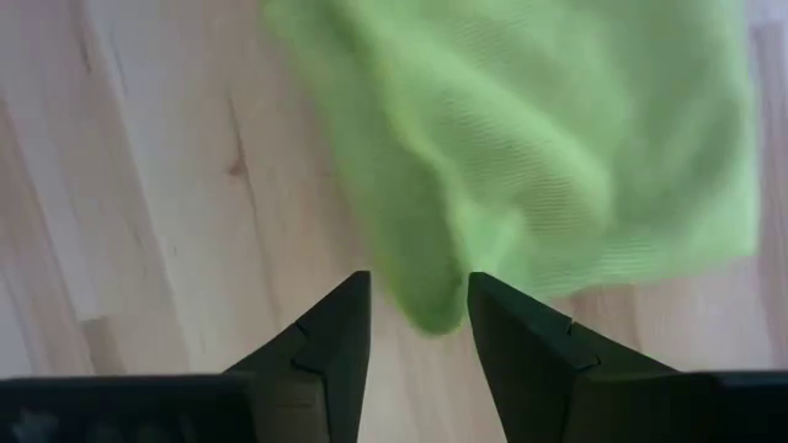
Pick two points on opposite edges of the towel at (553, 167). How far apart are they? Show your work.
Physical size: about 16.0 cm
Endpoints: (337, 167), (756, 167)
Size in pixels = 756 - 337 = 419 px
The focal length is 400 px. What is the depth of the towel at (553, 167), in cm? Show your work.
Depth = focal length * physical size / size in pixels = 400 * 16.0 / 419 = 15.3 cm
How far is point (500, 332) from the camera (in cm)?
8.5
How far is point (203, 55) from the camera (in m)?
0.157
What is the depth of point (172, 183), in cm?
16.4
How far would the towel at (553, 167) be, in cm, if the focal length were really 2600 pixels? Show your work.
Depth = focal length * physical size / size in pixels = 2600 * 16.0 / 419 = 99.3 cm
